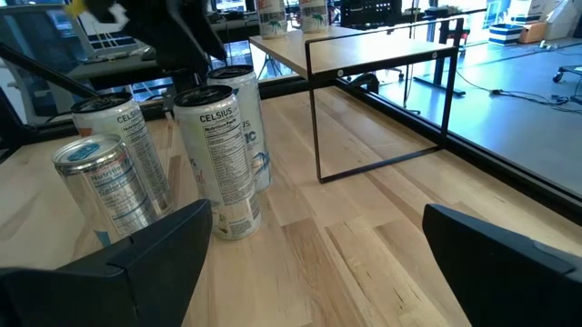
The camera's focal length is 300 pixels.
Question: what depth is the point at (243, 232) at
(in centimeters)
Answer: 32 cm

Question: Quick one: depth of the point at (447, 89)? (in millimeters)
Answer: 407 mm

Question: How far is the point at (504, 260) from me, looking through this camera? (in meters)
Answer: 0.07 m

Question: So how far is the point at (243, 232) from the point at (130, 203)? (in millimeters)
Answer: 115 mm

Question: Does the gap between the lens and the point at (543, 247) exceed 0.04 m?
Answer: yes

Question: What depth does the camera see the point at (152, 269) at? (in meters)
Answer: 0.06 m

